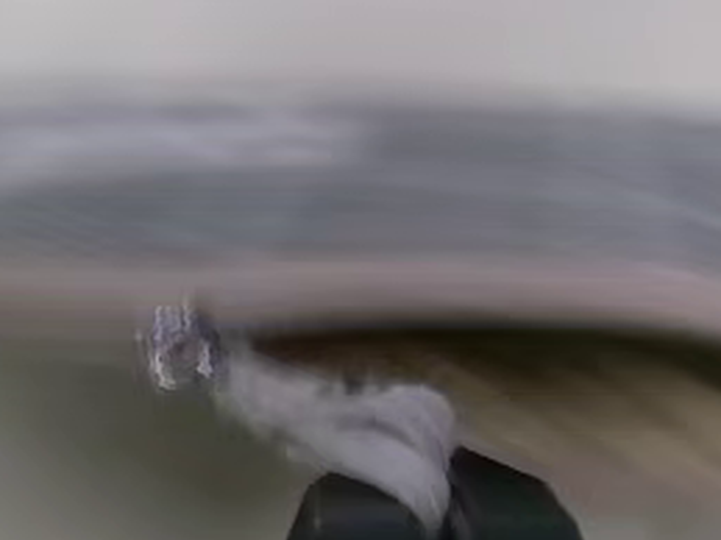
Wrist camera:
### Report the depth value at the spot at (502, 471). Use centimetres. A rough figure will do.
Roughly 8 cm from the viewpoint.

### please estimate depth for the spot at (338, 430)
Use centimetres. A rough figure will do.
About 9 cm.

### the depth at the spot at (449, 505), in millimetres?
Estimated at 77 mm.

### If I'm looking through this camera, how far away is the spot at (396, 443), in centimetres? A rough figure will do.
That's 8 cm.

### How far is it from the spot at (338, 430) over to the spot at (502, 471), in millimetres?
Close to 14 mm.

